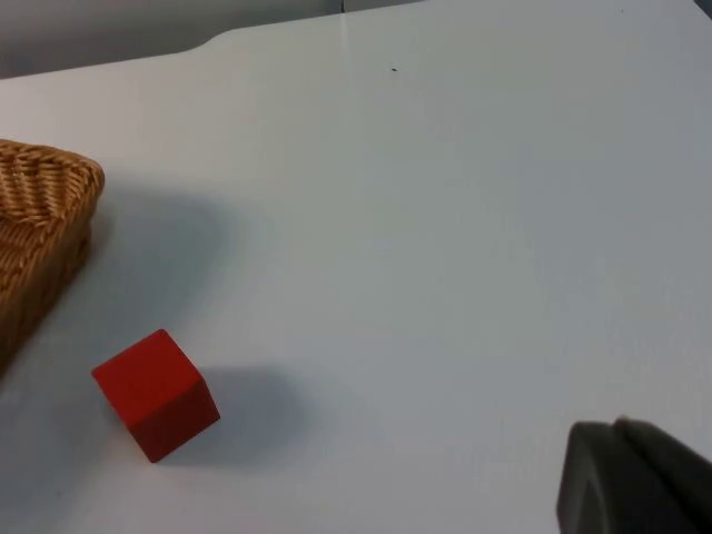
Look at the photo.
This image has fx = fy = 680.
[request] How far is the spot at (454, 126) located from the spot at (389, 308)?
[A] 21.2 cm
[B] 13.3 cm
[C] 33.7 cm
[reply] [A]
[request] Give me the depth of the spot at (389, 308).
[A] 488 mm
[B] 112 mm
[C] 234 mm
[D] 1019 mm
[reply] [A]
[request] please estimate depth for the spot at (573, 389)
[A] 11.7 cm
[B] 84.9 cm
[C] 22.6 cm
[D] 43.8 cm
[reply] [D]
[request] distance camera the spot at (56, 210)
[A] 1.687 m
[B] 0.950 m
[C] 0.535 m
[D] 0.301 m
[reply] [C]
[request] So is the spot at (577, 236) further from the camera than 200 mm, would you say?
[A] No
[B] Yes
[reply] [B]
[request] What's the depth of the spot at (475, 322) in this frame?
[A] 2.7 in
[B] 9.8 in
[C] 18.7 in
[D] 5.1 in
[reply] [C]
